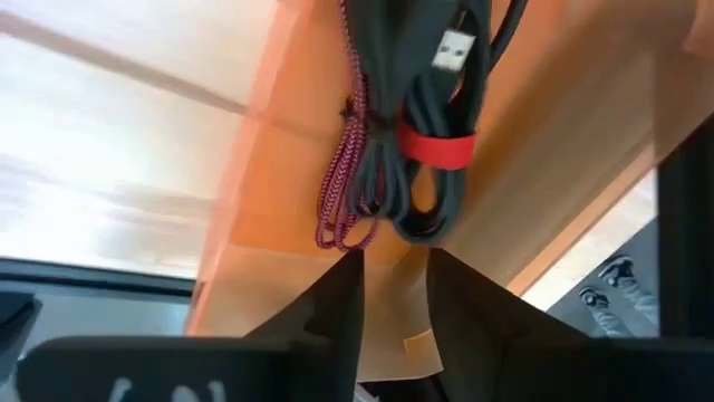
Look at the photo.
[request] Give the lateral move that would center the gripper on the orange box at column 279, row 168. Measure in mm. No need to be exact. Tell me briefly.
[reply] Roughly 49mm to the left for the orange box at column 279, row 168.
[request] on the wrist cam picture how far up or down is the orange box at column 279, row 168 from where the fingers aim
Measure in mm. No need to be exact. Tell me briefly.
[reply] Around 11mm up, I think.
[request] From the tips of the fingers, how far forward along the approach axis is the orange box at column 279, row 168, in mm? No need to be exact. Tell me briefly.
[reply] 68mm forward.
